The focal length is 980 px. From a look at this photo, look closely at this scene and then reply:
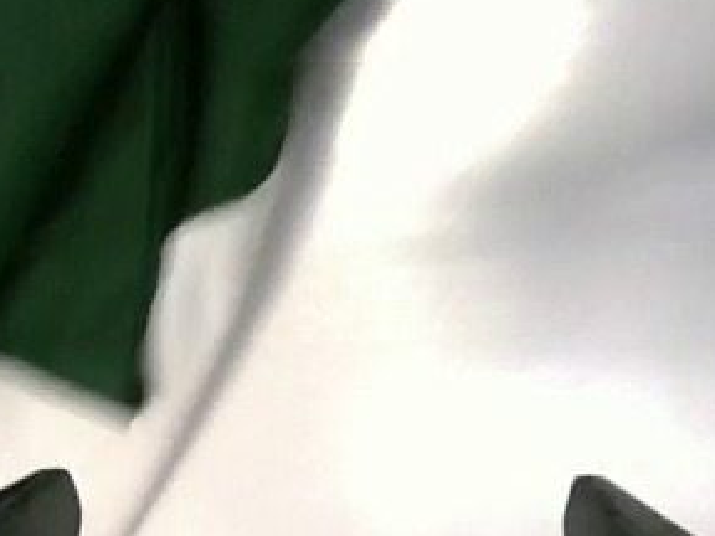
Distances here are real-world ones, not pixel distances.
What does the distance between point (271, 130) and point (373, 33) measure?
1.16 inches

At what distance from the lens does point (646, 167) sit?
0.645ft

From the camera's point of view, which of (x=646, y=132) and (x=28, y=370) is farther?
(x=28, y=370)

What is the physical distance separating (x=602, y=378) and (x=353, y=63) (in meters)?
0.09

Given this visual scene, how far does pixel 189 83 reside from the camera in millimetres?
216

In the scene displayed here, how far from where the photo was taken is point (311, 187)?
0.23 meters

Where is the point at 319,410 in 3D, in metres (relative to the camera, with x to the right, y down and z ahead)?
(-0.010, 0.037, 0.250)

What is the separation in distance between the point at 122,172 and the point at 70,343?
50 mm

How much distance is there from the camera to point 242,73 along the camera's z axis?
0.21 metres

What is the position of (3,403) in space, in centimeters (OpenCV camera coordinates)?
(-10.9, 4.2, 29.7)

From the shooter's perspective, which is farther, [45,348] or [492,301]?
[45,348]

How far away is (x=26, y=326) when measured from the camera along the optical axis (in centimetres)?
25.7

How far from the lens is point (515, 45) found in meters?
0.20

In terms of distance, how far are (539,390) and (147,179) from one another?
0.10m

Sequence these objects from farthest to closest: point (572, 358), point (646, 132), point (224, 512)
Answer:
1. point (224, 512)
2. point (572, 358)
3. point (646, 132)

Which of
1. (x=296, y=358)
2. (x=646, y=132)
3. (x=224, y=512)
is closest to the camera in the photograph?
(x=646, y=132)

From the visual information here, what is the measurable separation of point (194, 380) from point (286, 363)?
30 mm

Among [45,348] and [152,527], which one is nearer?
[45,348]

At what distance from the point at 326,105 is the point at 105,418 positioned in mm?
120

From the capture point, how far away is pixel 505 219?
213mm

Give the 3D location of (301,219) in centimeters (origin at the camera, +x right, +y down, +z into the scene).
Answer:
(-1.3, -1.1, 23.3)

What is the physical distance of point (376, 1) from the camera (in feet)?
0.68

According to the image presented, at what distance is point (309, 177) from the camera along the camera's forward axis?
0.749 feet
